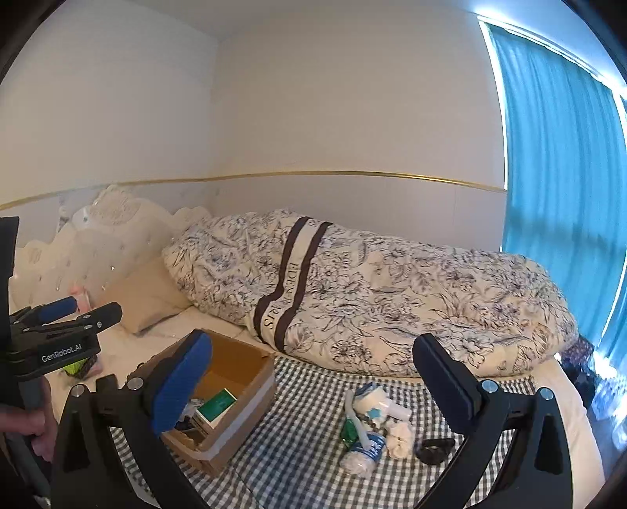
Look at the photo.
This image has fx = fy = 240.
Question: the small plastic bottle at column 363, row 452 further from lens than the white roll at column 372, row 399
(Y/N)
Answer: N.

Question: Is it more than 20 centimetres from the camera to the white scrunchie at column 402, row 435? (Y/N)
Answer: Y.

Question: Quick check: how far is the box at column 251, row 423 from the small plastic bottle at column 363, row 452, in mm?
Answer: 218 millimetres.

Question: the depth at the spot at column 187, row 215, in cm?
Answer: 146 centimetres.

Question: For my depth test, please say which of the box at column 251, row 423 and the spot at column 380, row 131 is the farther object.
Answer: The spot at column 380, row 131.

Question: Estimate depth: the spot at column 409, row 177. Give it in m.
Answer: 1.17 metres.

